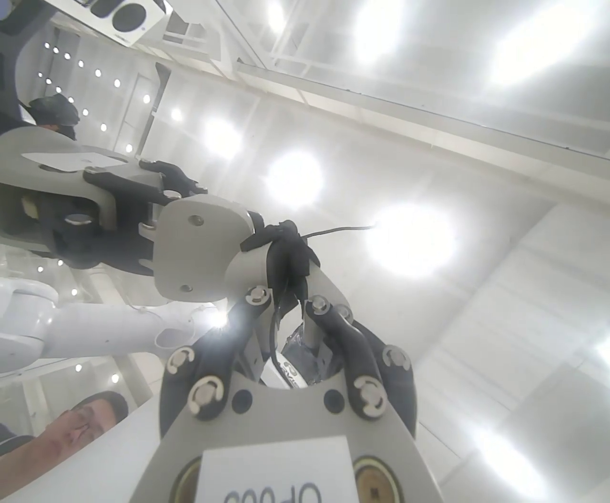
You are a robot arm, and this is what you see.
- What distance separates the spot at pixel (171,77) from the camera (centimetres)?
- about 531.1 cm
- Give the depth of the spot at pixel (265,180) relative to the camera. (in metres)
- about 5.569 m
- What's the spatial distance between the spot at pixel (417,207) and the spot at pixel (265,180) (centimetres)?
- about 372.7 cm
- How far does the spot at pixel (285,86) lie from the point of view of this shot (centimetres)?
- about 494.9 cm
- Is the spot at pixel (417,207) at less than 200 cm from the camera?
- no
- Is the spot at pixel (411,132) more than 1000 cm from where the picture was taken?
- no
